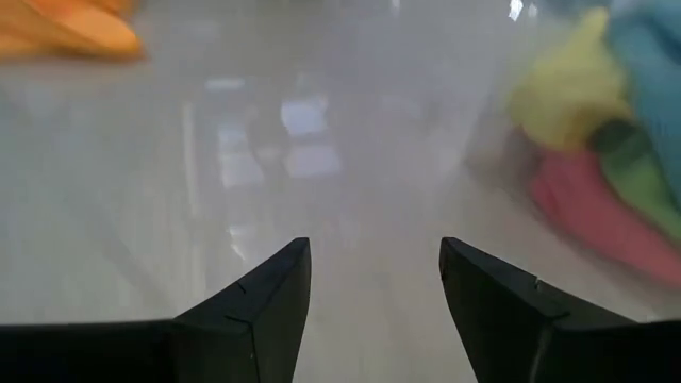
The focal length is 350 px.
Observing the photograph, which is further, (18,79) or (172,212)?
(18,79)

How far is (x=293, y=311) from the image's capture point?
8.2 centimetres

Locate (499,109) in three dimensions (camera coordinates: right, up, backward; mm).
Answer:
(133, 73, -298)

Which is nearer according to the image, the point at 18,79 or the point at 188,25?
the point at 18,79

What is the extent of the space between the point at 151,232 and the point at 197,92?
126 millimetres

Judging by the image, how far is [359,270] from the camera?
18.5 cm

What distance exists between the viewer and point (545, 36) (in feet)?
1.33

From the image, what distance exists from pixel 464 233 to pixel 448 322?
5.8 cm

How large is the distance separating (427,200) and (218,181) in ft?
0.43

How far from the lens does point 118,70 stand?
10.49 inches

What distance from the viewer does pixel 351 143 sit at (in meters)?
0.25

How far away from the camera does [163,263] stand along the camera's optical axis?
0.568 ft

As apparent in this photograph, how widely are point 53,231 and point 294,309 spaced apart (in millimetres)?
167

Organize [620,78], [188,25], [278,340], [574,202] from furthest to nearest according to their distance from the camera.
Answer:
[188,25] → [574,202] → [620,78] → [278,340]

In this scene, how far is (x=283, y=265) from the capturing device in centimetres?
8.4

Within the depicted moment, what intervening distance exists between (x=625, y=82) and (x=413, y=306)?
16.1 cm

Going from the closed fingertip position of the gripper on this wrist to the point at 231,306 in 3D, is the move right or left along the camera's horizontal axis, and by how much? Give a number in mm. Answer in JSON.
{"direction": "left", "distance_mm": 32}

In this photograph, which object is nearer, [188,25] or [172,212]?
[172,212]

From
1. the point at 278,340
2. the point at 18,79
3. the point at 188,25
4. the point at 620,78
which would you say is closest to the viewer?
the point at 278,340

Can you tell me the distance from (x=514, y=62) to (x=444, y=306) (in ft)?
0.96

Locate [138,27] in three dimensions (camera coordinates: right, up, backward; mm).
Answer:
(-188, 150, -309)

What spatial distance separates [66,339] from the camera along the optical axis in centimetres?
3.5

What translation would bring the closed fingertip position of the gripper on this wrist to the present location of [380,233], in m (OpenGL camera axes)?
(0.009, -0.005, -0.092)

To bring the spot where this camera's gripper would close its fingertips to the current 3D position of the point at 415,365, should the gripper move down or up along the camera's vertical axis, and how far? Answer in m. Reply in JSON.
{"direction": "down", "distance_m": 0.061}

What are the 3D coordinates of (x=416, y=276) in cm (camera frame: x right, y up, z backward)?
(3.8, -4.5, -18.7)

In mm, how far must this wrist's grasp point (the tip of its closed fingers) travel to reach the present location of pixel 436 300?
88

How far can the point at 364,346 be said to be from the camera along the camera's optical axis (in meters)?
0.16
